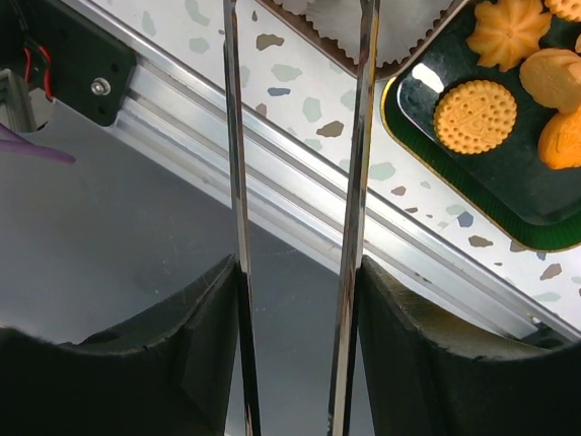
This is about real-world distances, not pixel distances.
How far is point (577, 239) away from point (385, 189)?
0.454ft

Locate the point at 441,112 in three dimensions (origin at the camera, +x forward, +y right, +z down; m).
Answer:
(0.247, 0.095, -0.067)

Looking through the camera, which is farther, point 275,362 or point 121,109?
point 275,362

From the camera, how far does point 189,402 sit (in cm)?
7.7

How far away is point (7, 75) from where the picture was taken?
31.6 centimetres

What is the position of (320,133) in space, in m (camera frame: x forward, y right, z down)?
(0.292, 0.022, -0.062)

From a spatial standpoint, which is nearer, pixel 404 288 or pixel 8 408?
pixel 8 408

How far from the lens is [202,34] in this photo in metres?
0.268

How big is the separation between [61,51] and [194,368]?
0.960ft

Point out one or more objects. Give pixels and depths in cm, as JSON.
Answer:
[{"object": "aluminium rail", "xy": [275, 179], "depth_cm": 32.4}]

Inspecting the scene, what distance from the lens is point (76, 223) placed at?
0.405 m

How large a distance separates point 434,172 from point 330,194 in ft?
0.285

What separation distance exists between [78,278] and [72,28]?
287 mm

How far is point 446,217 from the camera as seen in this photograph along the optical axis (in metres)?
0.311

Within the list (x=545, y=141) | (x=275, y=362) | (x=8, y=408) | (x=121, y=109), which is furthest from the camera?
(x=275, y=362)

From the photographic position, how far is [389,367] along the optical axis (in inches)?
3.66

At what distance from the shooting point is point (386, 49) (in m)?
0.220

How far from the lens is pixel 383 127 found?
0.279 m
